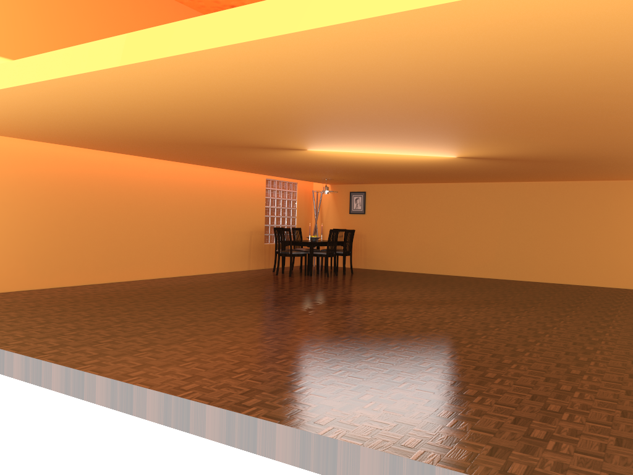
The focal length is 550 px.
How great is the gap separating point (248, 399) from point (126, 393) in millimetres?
726

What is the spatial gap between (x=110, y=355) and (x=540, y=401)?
2.59 m

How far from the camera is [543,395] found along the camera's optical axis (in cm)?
296

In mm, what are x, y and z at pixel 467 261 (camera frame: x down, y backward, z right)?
(435, -10026, 2753)

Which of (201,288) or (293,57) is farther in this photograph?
(201,288)

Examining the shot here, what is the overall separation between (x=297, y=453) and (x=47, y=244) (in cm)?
545

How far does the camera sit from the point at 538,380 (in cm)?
325

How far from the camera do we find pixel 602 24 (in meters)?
2.18

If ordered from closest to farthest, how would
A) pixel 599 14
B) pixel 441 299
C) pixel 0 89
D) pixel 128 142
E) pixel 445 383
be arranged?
1. pixel 599 14
2. pixel 445 383
3. pixel 0 89
4. pixel 128 142
5. pixel 441 299

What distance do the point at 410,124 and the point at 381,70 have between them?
1.56 metres

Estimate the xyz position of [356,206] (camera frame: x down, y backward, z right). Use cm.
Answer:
(-62, -1119, 83)

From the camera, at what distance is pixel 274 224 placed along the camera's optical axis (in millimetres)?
10669

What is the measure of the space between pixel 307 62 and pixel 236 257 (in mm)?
7143

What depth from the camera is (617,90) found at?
10.5 feet

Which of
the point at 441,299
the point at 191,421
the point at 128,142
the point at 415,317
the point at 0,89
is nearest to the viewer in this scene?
the point at 191,421

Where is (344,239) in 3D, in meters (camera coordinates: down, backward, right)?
(0.04, -9.72, 0.50)

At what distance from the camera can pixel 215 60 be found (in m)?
2.83

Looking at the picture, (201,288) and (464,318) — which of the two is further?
(201,288)

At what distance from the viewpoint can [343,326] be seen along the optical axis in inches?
189

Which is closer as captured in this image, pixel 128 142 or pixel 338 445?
pixel 338 445

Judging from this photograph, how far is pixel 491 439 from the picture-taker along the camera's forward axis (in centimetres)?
232

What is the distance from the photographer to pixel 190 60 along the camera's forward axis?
9.29 feet

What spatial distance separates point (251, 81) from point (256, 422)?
6.25 ft
